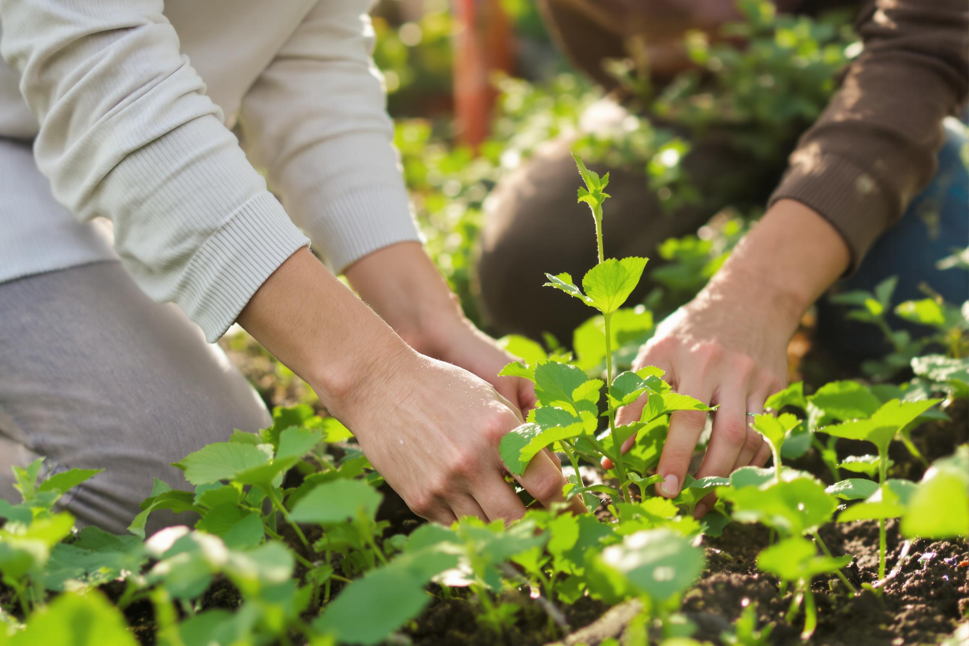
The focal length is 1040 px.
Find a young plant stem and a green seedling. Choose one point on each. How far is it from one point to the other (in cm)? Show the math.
Young plant stem: pixel (612, 410), depth ~ 58.8 cm
Green seedling: pixel (575, 386), depth ~ 59.7 cm
Gap in the image plane ~ 2.3 cm
Depth gap = 59.7 - 58.8 = 0.9 cm
Straight-line distance = sqrt(gap in the image plane**2 + depth gap**2) = sqrt(2.3**2 + 0.9**2) = 2.5 cm
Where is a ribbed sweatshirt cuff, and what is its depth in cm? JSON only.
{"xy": [237, 263], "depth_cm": 65.6}
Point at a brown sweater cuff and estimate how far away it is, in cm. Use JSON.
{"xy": [840, 198], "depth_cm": 84.1}
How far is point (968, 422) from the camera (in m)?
0.79
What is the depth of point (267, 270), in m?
0.65
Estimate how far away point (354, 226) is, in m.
0.88
